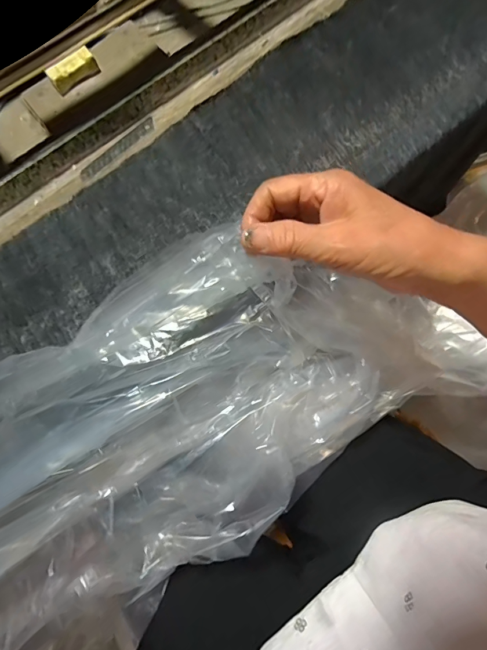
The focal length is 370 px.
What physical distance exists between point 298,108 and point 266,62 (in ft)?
0.213

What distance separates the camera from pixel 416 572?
271mm

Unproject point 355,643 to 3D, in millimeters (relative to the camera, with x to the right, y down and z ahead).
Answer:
(80, 226, 261)

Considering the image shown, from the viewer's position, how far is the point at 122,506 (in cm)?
39.5

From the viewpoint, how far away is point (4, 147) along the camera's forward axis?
39.1 cm

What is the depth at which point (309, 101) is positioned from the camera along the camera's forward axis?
37.7 centimetres

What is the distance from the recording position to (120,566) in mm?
366

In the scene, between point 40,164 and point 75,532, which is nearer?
point 75,532

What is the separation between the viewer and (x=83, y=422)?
0.283 m

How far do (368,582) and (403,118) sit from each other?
1.374 feet

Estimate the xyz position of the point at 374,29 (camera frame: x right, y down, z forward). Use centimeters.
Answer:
(14.2, -31.9, 39.8)

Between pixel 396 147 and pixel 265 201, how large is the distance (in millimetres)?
200

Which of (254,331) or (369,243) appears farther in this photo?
(254,331)

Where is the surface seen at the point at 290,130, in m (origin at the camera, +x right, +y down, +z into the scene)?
(0.047, -0.195, 0.369)

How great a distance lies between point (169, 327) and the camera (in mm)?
319

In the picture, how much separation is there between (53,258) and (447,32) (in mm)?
464

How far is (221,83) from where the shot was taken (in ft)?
1.279

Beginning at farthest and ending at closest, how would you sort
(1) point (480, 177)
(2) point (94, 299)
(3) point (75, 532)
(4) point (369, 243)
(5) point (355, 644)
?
(1) point (480, 177), (2) point (94, 299), (3) point (75, 532), (5) point (355, 644), (4) point (369, 243)

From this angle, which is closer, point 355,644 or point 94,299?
point 355,644

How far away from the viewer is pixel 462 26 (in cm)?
38.9

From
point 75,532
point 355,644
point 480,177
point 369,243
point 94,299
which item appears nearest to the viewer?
point 369,243

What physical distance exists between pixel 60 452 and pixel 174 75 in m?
0.375

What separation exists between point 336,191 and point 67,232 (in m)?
0.261
